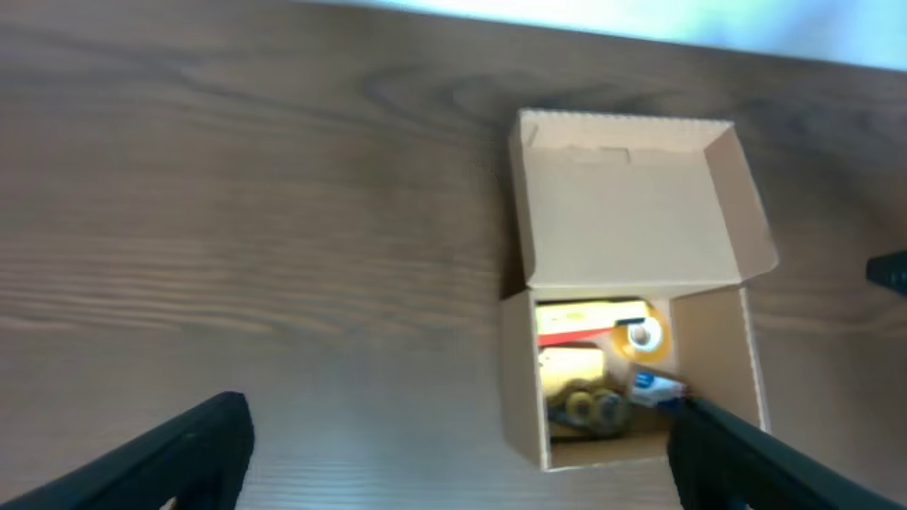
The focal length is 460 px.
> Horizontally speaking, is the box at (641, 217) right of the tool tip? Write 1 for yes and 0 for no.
1
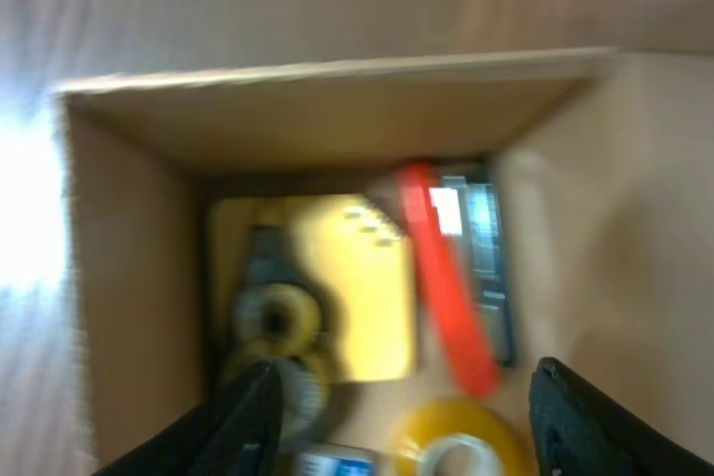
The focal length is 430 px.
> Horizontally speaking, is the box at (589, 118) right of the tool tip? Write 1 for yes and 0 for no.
1
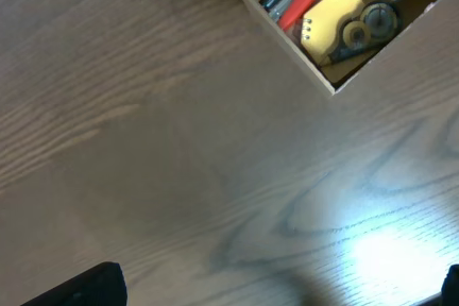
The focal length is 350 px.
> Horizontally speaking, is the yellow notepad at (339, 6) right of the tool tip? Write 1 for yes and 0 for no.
1
